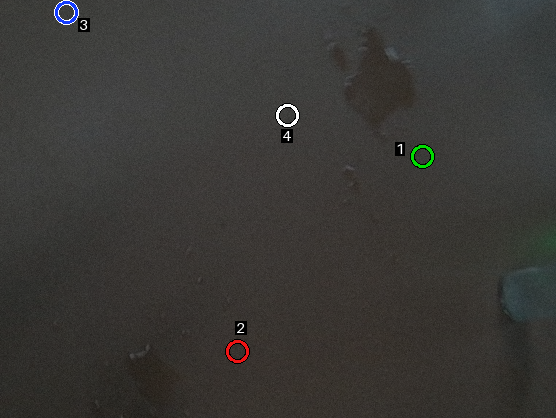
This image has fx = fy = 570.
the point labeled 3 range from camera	44.8cm
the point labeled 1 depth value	76.6cm
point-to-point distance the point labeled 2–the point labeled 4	25.5cm
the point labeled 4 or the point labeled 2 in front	the point labeled 2
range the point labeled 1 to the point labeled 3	48.5cm
